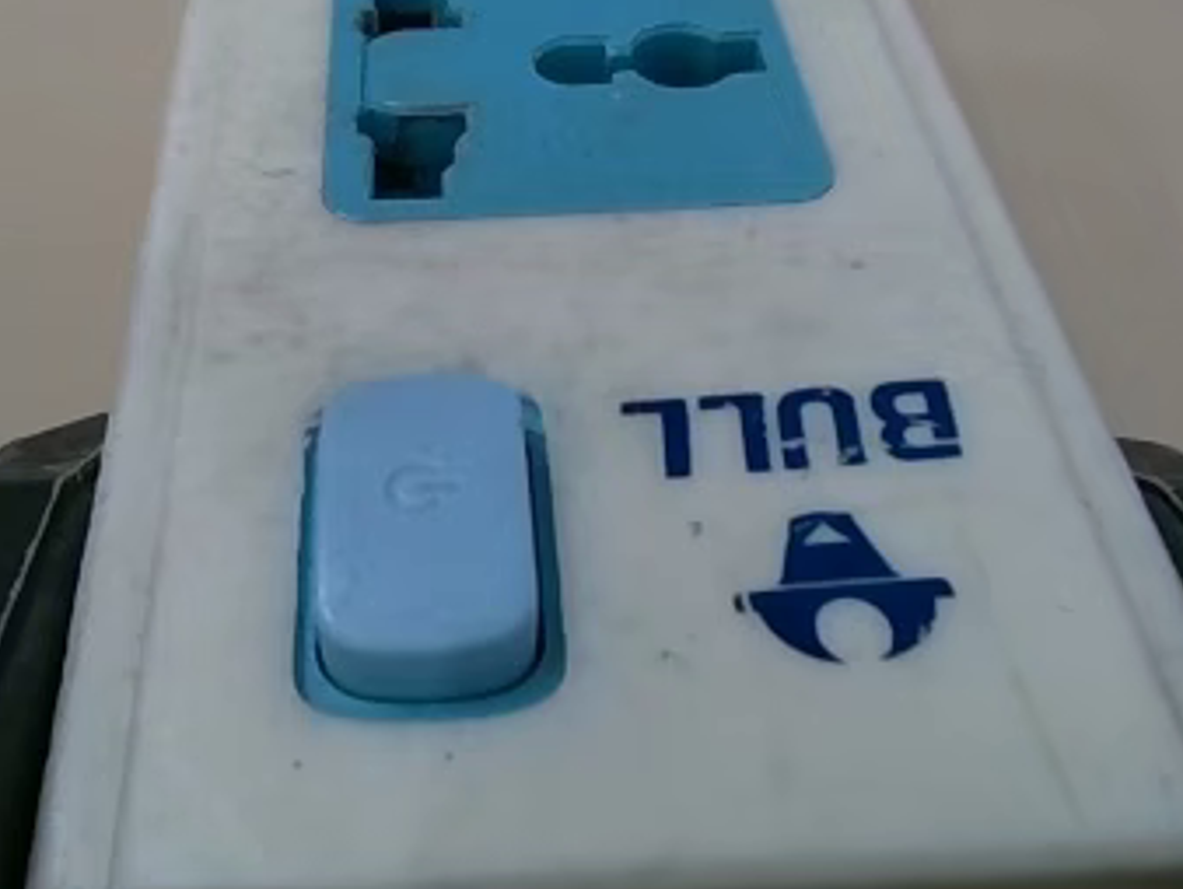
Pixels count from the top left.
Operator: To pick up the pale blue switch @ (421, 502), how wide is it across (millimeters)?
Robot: 11
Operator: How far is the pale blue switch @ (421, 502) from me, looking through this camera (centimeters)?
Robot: 6.6
